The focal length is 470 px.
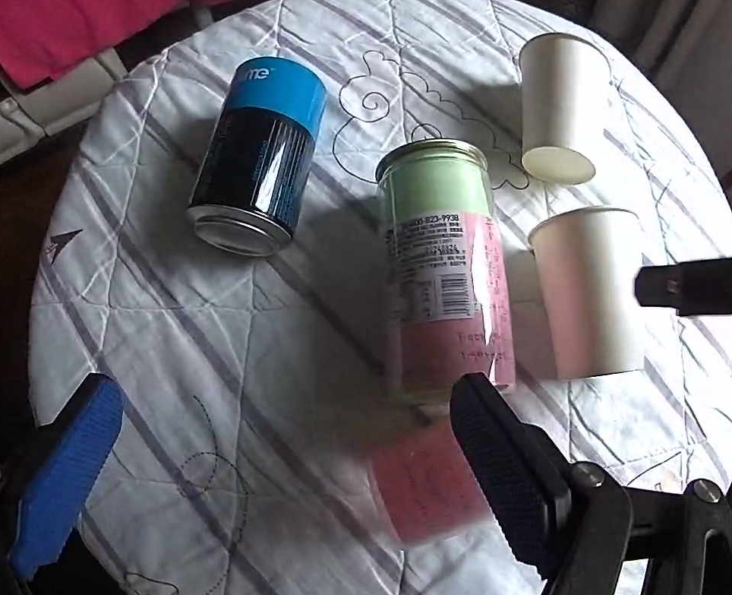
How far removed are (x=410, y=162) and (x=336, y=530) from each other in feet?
0.67

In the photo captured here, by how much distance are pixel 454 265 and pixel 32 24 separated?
1.03 m

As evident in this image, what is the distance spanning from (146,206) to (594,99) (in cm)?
31.4

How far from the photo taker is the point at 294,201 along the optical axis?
10.04 inches

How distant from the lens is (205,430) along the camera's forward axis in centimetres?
25.1

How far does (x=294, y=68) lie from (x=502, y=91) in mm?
167

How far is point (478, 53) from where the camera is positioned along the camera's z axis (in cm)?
33.9

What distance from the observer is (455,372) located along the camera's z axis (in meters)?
0.21

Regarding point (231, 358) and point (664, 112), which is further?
point (664, 112)

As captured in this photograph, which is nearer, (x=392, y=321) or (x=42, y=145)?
(x=392, y=321)

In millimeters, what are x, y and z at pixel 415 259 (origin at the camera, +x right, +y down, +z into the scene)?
(24, -18, 226)

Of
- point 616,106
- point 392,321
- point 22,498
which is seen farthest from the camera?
point 616,106

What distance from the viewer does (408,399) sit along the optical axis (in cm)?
21.9

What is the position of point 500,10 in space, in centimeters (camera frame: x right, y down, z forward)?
(13.5, -25.4, 35.8)

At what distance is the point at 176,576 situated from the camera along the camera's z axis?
223 mm

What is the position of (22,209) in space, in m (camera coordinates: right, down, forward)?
(-0.962, -0.234, 1.045)

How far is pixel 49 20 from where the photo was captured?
0.69m

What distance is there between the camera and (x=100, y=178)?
29.5cm

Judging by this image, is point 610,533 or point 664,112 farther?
point 664,112

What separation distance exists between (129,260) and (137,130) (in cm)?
10.9

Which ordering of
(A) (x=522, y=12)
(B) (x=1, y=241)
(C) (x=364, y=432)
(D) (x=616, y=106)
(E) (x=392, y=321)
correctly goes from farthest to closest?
(B) (x=1, y=241) > (A) (x=522, y=12) > (D) (x=616, y=106) > (C) (x=364, y=432) > (E) (x=392, y=321)

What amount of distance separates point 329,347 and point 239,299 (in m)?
0.06

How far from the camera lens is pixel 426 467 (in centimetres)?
20.4
